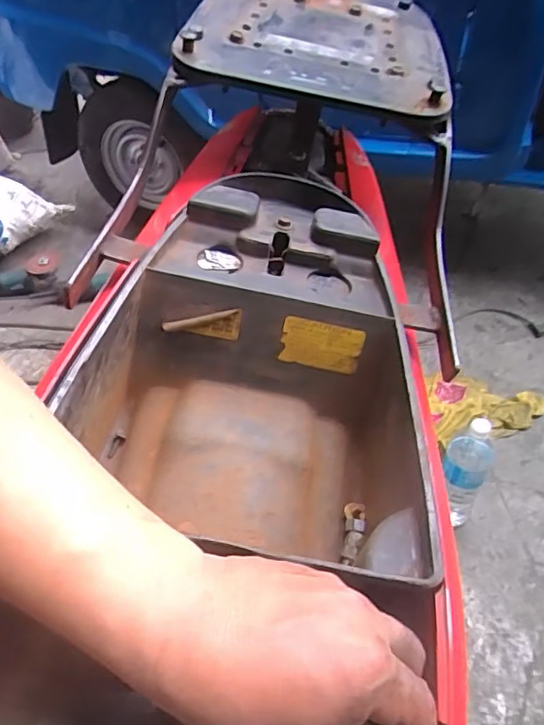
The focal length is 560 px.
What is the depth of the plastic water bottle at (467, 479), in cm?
98.1
